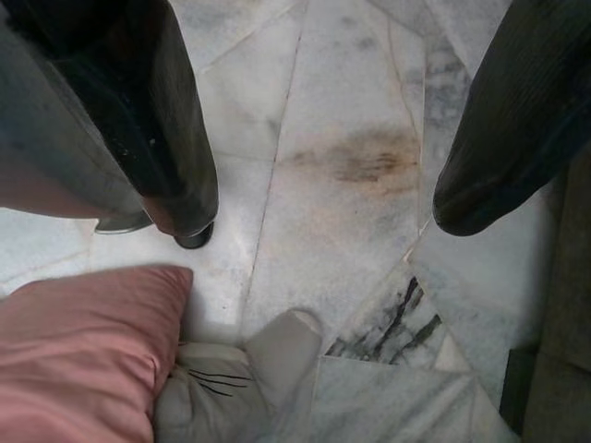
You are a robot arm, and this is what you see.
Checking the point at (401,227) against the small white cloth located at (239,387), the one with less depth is the small white cloth located at (239,387).
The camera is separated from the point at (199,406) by 17.2 in.
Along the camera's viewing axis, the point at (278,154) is 24.5 in out.
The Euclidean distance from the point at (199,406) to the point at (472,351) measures 18.8 in.
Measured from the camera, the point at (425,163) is 25.4 in away.
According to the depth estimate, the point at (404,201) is 25.1 in from the camera.
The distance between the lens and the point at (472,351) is 25.3 in.
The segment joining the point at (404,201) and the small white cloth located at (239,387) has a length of 15.8 in.
